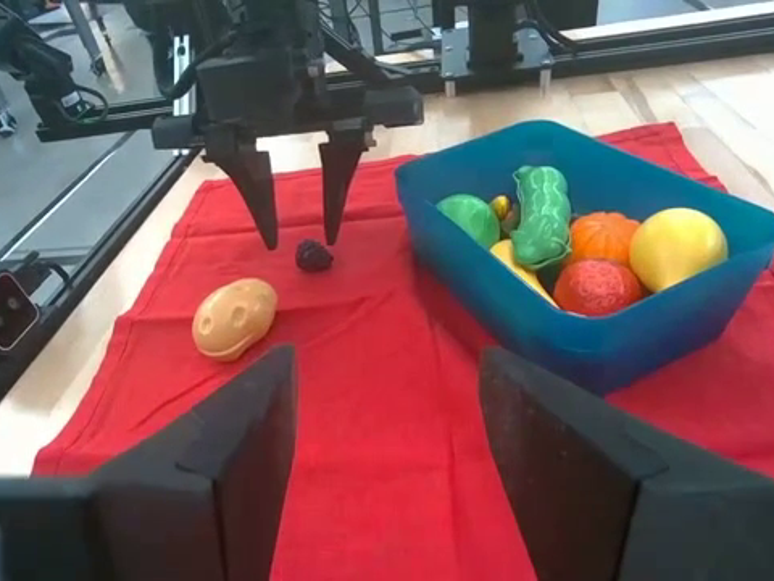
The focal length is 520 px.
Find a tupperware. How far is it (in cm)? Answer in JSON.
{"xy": [669, 346], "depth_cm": 25.2}
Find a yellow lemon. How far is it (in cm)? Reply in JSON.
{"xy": [678, 247], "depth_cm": 25.6}
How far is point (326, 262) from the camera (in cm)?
38.6
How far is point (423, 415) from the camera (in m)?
0.270
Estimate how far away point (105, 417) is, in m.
0.309
